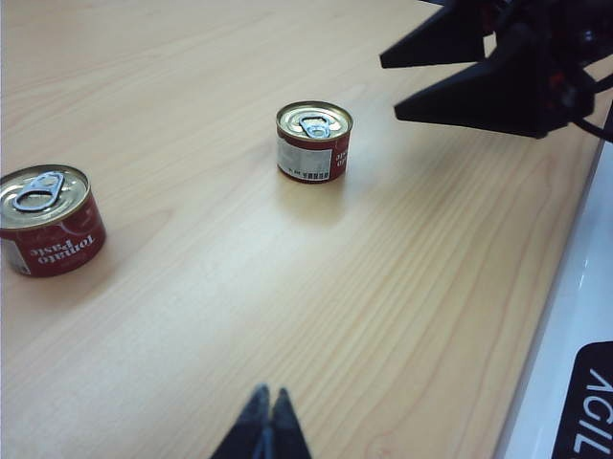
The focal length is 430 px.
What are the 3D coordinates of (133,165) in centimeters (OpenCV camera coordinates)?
(-13.2, -4.7, 31.9)

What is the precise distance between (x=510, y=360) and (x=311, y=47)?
1.357 feet

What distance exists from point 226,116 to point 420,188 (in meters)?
0.180

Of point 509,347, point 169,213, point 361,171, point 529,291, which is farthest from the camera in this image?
point 361,171

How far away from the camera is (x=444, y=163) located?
0.339 m

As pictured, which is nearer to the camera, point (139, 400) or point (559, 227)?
point (139, 400)

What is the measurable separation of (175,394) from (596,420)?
18.6cm

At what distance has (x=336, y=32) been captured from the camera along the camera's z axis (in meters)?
0.544

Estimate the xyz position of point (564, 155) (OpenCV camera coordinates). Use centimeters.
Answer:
(20.4, -6.2, 35.7)

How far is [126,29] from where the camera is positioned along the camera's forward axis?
1.706ft

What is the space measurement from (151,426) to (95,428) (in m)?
0.023

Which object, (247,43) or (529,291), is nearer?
(529,291)

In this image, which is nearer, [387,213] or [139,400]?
[139,400]

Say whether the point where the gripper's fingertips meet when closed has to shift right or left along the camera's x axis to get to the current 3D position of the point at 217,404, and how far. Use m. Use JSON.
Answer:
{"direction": "left", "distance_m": 0.033}

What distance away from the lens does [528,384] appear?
20.4 cm

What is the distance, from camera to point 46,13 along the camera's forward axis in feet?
1.804

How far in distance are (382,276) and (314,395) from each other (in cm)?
8.2

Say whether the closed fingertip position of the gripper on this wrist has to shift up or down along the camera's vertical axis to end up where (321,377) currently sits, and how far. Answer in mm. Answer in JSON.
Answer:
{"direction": "down", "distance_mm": 30}

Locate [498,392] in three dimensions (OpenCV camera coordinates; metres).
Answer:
(0.084, 0.074, 0.201)

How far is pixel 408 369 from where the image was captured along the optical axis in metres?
0.207

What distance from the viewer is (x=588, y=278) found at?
25.6cm

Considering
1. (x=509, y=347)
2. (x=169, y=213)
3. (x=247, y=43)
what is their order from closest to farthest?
1. (x=509, y=347)
2. (x=169, y=213)
3. (x=247, y=43)

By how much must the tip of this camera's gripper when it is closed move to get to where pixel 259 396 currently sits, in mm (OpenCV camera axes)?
(-16, 36, 99)

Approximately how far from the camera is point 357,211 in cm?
29.2

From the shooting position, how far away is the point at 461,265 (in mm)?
259

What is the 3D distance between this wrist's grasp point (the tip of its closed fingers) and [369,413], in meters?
0.110

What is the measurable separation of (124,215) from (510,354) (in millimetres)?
239
